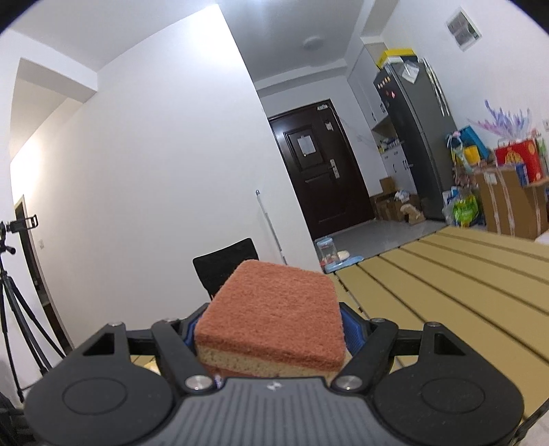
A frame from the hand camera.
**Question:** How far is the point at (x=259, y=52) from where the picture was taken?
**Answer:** I'd estimate 279.4 centimeters.

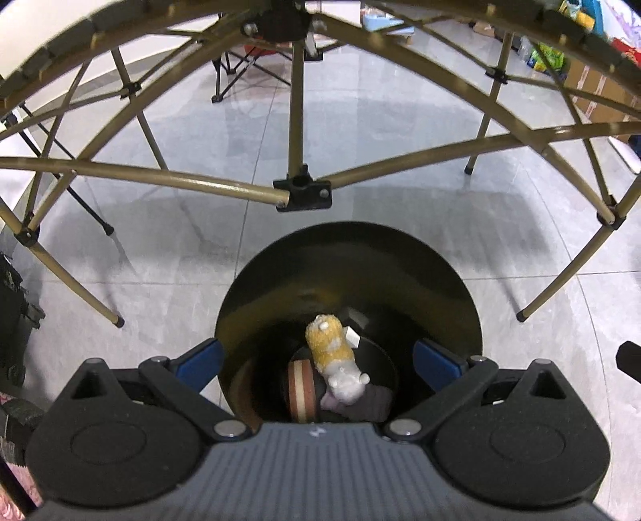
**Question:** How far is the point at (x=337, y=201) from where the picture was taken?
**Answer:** I'd estimate 66.1 centimeters.

